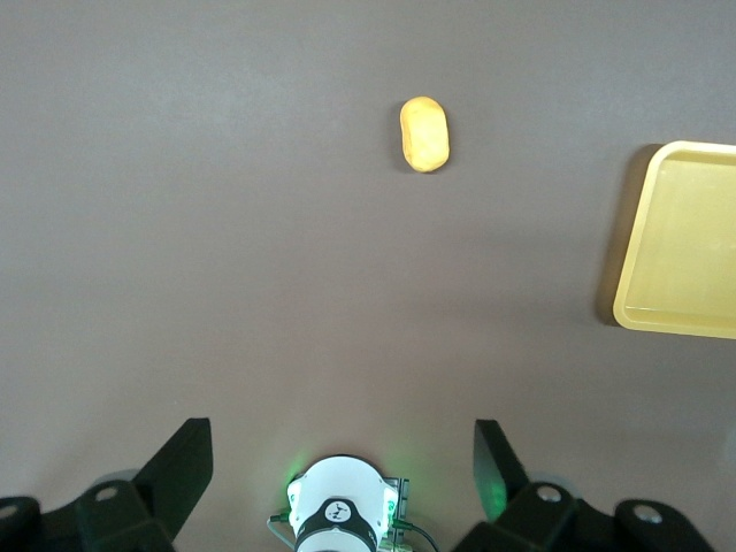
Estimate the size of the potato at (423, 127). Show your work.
True size: about 9.2 cm
Endpoints: (421, 96), (428, 172)
Size in pixels = sqrt((428 - 421)^2 + (172 - 96)^2) = 76 px
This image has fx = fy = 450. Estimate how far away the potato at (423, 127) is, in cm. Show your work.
Distance = focal length * true size / size in pixels = 450 * 9.2 / 76 = 54.5 cm
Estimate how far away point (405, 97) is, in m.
0.594
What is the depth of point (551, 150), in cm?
60.1
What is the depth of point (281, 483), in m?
0.763
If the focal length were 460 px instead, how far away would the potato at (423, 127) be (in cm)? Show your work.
Distance = focal length * true size / size in pixels = 460 * 9.2 / 76 = 55.7 cm
